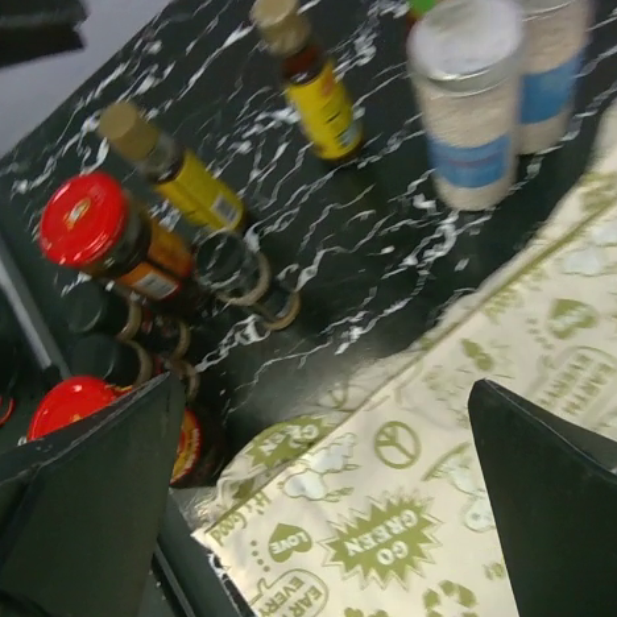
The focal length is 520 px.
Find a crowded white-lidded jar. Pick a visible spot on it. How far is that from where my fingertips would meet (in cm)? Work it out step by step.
Where the fingertips would meet: at (320, 389), depth ≈ 14.9 cm
Crowded white-lidded jar: at (463, 46), depth ≈ 26.5 cm
Forward = object depth - fingertip depth = 26.5 - 14.9 = 11.6 cm
Right of the fingertips ≈ 7.2 cm
Down from the fingertips ≈ -16.2 cm
Straight-line distance = √(forward² + right² + down²) = √(11.6² + 7.2² + (-16.2)²) = 21.2 cm
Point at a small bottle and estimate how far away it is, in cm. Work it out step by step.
Pixel: (319, 98)
Opposite edges: (285, 88), (333, 65)
Size in pixels = √((333 - 285)² + (88 - 65)²) = 53 px
True size ≈ 3.7 cm
Distance = focal length × true size / size in pixels = 520 × 3.7 / 53 = 36.3 cm
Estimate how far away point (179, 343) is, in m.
0.430
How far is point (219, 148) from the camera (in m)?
0.492
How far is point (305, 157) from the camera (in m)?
0.460
